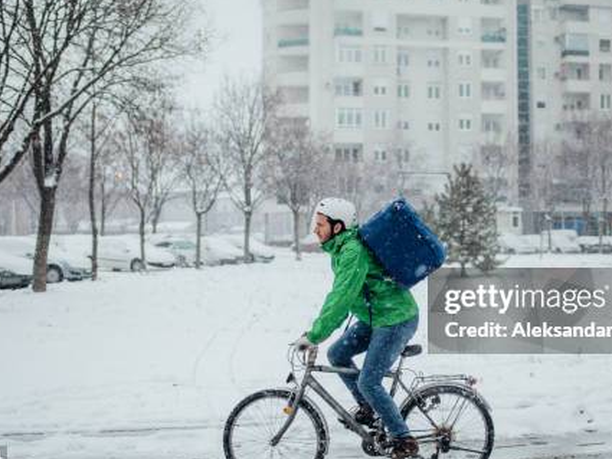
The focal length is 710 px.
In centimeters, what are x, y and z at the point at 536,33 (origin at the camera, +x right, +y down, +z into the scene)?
(2387, -2030, 7211)

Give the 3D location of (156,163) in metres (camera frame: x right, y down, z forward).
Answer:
(-6.87, -3.05, 33.06)

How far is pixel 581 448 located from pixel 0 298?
16.3 metres

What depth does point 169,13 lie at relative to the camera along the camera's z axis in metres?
17.9

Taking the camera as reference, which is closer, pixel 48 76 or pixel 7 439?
pixel 7 439

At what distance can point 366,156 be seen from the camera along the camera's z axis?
64215 mm

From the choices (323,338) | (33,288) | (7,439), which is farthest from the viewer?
(33,288)

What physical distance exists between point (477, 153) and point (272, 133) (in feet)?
92.3

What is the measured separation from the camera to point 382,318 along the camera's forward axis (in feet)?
15.4

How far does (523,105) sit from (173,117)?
48.3 meters

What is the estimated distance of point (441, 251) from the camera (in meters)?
4.64

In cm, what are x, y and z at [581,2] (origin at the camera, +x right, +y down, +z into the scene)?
(2827, -2340, 7128)

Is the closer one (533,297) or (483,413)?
(483,413)

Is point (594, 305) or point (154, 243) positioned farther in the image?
point (154, 243)

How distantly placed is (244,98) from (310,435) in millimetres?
34634

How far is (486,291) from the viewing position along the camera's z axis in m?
9.67

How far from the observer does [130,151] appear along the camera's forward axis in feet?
107

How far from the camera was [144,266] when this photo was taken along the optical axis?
3112 cm

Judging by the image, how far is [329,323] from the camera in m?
4.56

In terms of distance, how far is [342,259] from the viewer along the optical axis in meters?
4.60

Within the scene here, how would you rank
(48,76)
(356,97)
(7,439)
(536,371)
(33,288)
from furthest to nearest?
(356,97) > (33,288) > (48,76) > (536,371) > (7,439)

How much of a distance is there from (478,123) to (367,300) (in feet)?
215

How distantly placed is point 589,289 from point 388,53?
59.3 metres
